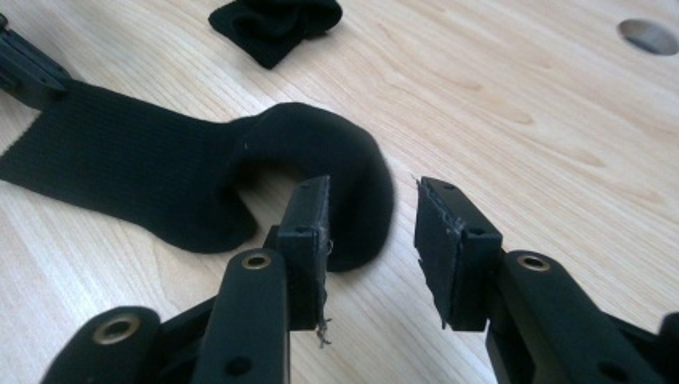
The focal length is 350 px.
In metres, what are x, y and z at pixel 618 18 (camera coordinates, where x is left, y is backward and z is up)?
(-0.250, -0.308, 0.155)

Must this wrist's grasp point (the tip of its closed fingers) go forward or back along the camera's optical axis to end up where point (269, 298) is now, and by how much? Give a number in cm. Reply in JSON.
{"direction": "back", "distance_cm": 5.1}

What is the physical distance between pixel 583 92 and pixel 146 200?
0.301 metres

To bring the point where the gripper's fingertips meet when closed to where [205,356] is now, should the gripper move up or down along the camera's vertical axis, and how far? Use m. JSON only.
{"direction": "down", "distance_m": 0.017}

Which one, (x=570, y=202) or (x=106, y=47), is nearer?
(x=570, y=202)

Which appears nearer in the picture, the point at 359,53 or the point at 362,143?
the point at 362,143

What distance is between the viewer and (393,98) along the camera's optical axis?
23.9 centimetres

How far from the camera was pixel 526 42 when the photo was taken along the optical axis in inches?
11.08

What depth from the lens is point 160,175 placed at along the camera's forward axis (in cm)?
19.2

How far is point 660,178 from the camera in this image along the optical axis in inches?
8.53

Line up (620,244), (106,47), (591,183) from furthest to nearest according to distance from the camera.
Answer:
(106,47) > (591,183) > (620,244)

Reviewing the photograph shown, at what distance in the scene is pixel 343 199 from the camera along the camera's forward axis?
0.181 meters

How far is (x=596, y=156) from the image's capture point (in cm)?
22.3

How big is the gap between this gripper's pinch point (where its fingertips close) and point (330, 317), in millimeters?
74

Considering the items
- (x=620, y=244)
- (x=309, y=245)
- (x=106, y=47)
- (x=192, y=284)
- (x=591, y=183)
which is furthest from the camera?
(x=106, y=47)

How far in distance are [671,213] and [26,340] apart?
13.38 inches

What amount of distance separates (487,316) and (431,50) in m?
0.237

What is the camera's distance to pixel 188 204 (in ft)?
0.608

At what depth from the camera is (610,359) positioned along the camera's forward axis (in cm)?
4.8

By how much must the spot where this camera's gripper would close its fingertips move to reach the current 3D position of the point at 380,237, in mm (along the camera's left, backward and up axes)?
(-13, -71, -18)

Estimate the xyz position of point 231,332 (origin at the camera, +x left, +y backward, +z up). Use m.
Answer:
(0.017, -0.053, -0.022)

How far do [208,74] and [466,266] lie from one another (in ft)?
0.740

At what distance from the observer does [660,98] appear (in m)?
0.256

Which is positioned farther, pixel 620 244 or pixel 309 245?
pixel 620 244

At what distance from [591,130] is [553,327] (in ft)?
0.775

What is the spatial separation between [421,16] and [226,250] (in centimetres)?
24.6

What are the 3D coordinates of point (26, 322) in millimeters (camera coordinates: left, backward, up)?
(139, -154, -58)
